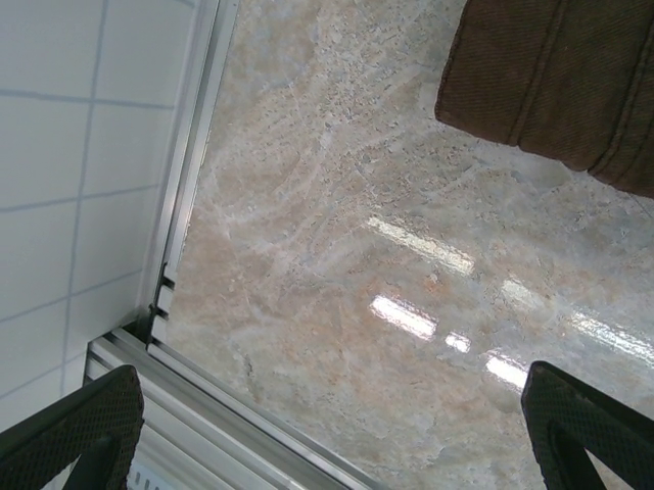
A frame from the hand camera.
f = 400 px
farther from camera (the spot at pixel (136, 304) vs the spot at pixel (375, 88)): The spot at pixel (136, 304)
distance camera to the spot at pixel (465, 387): 9 in
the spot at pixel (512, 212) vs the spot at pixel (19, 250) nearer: The spot at pixel (512, 212)
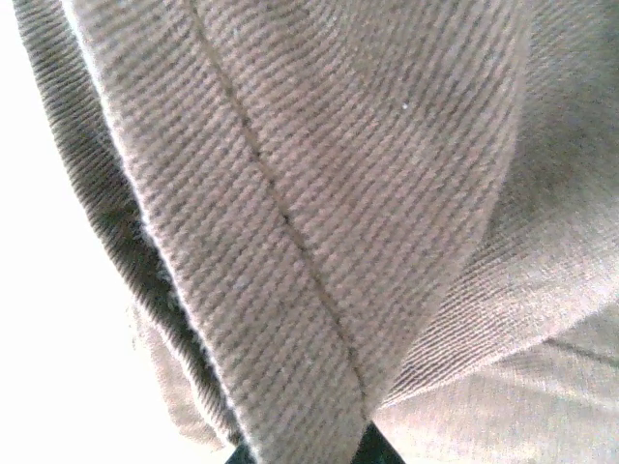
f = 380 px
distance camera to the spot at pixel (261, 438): 2 in
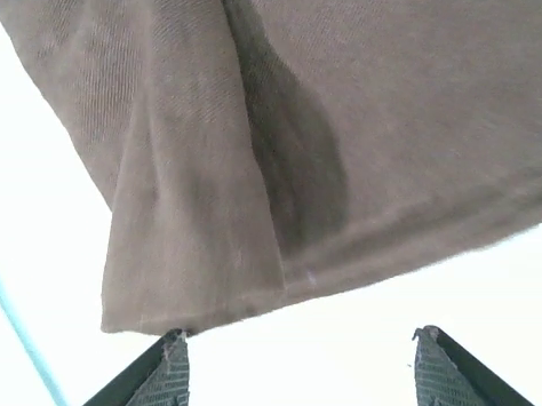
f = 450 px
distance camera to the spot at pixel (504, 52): 6 in
